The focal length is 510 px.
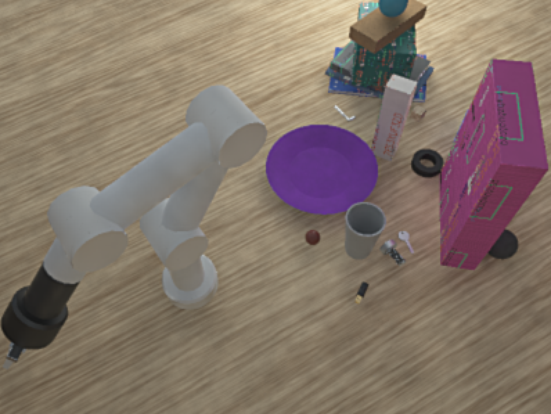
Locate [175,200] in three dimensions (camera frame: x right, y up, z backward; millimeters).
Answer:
(-138, 10, -696)

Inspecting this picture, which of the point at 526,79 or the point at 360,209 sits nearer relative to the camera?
the point at 526,79

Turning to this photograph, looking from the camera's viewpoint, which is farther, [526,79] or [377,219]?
[377,219]

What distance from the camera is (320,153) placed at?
41.86 inches

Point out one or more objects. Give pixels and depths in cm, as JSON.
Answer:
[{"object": "ball", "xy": [392, 2], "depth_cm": 99.3}, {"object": "box", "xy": [490, 164], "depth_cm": 72.0}]

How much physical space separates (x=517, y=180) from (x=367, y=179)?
0.34 metres

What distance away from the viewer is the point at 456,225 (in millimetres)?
862

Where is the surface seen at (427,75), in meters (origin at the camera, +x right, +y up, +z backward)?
(0.334, 0.292, -1.153)

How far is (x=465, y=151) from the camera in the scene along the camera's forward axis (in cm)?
85.8

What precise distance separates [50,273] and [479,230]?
62.7 cm

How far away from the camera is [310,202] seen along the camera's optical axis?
3.256 feet

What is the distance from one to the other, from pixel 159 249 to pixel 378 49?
609 millimetres

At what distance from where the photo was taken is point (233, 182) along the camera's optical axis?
40.61 inches

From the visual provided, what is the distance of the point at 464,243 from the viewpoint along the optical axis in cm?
85.9

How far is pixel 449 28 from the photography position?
1264 mm

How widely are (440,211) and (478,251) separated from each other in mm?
130

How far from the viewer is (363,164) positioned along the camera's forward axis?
1.04 m
